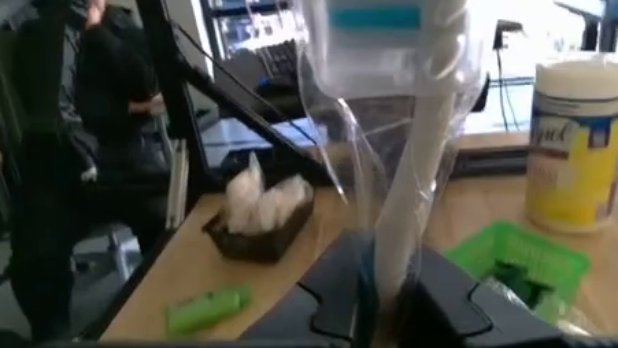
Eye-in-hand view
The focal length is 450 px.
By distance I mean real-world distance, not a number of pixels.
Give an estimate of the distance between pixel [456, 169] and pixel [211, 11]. It's about 3107 mm.
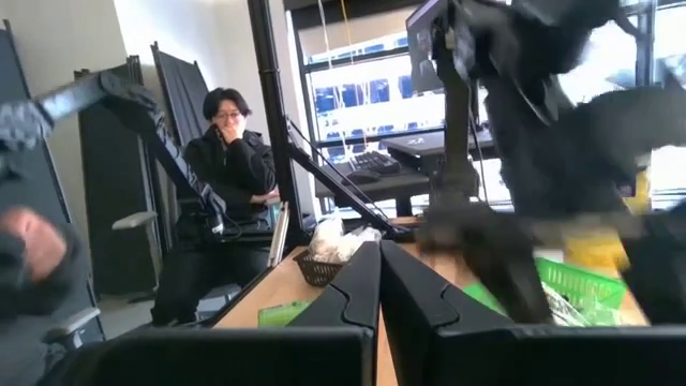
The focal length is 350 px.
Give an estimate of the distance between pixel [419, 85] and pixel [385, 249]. It's about 1448 mm.
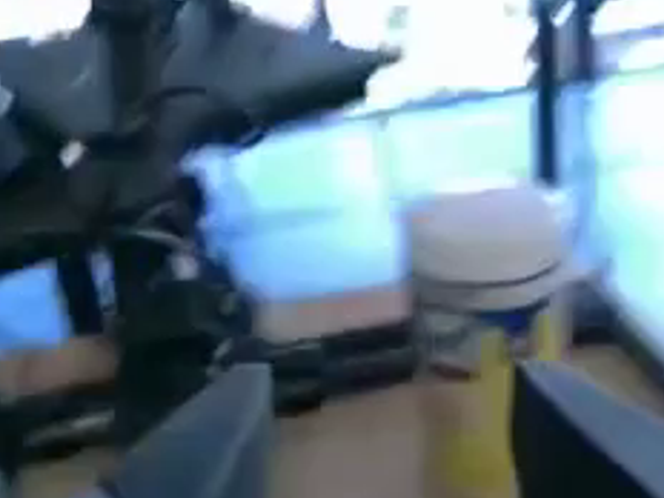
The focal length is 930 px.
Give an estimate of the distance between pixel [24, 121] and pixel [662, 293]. It's about 1901 mm.
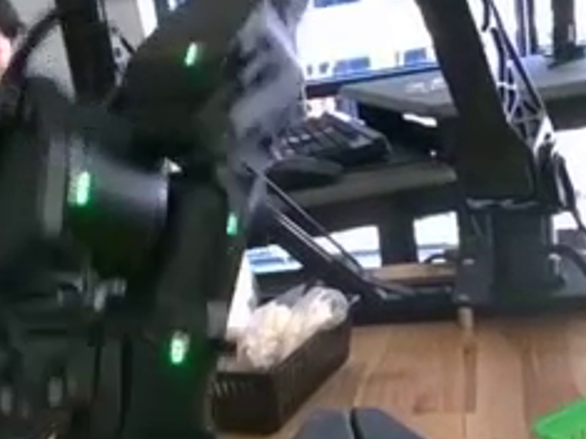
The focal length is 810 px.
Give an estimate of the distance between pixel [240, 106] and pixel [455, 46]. It's about 287 mm.
